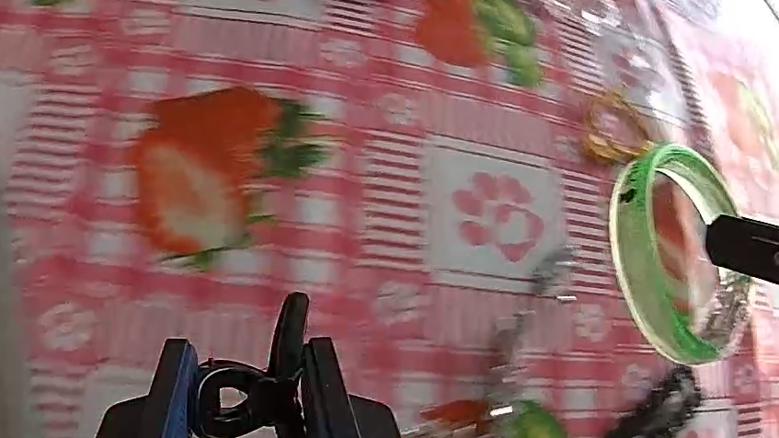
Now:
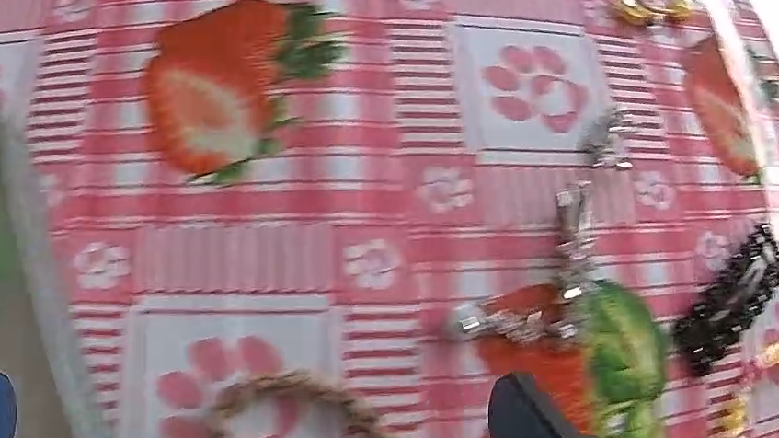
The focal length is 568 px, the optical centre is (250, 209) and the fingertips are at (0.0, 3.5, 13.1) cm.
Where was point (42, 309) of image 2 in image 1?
[4, 362]
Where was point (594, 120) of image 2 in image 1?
[545, 252]
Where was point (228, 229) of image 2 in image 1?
[193, 312]
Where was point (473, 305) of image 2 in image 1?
[409, 412]
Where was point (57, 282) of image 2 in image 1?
[22, 337]
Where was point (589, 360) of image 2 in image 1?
out of view
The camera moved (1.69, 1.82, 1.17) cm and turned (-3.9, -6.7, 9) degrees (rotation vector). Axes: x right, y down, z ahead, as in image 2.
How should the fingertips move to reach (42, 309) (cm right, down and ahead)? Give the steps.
In image 1: (4, 362)
Lens distortion: too large to triangulate
Estimated depth ~ 16.0 cm
Right of the camera ~ -6.2 cm
Down from the camera ~ 3.0 cm
From the fingertips = (right, down, depth) - fingertips = (-6.2, 3.0, 16.0) - (0.0, 3.5, 13.1) = (-6.2, -0.5, 2.9) cm
Between the fingers? no
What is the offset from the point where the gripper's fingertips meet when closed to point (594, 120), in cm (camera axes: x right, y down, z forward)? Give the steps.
In image 1: (545, 252)
Lens distortion: too large to triangulate
Estimated depth ~ 20.8 cm
Right of the camera ~ 14.6 cm
Down from the camera ~ -3.8 cm
From the fingertips = (right, down, depth) - fingertips = (14.6, -3.8, 20.8) - (0.0, 3.5, 13.1) = (14.6, -7.3, 7.7) cm
Between the fingers? no
